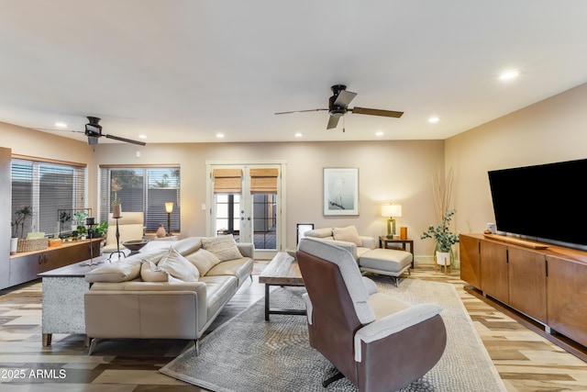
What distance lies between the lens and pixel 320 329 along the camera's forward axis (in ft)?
6.67

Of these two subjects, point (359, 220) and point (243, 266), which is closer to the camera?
point (243, 266)

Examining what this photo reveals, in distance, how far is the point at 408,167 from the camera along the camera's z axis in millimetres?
5609

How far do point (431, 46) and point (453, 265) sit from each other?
446 centimetres

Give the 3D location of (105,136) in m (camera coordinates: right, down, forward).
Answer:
(-2.73, -0.87, 3.84)

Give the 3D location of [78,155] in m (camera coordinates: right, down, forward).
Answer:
(-4.50, -0.84, 5.53)

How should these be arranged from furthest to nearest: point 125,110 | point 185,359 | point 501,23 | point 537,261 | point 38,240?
point 38,240, point 125,110, point 537,261, point 185,359, point 501,23

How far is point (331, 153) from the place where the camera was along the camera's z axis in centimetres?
573

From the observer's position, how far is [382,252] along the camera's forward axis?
14.9 feet

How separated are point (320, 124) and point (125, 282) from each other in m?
3.41

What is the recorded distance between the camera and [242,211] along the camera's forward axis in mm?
5836

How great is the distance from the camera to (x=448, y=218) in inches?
207

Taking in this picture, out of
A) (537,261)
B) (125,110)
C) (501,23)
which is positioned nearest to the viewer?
(501,23)

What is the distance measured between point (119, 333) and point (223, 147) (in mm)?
4195

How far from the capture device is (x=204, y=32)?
1916mm

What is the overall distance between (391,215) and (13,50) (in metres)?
5.46

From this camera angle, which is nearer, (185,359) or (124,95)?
(185,359)

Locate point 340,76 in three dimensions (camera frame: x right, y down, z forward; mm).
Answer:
(469, -1184, 2623)

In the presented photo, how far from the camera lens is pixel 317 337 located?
2076 mm

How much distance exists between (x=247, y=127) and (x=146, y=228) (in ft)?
11.3

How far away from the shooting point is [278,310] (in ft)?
10.3

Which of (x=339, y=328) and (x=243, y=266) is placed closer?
(x=339, y=328)

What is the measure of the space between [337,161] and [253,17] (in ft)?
13.6
